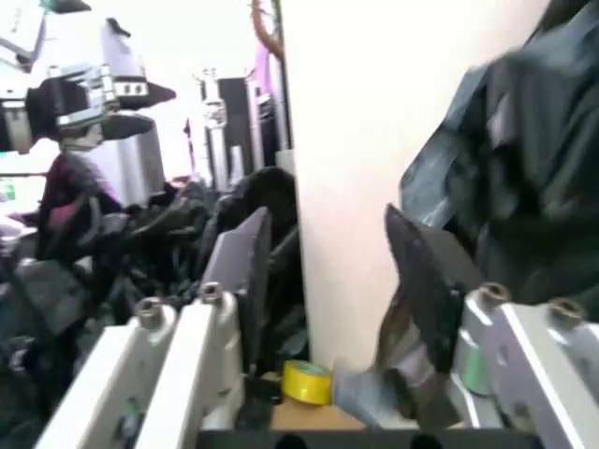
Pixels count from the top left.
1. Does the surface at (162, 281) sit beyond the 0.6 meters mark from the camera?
yes
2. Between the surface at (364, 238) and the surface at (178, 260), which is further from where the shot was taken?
the surface at (178, 260)
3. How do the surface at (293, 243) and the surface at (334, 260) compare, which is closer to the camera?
the surface at (334, 260)
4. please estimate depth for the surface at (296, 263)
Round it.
0.84 meters
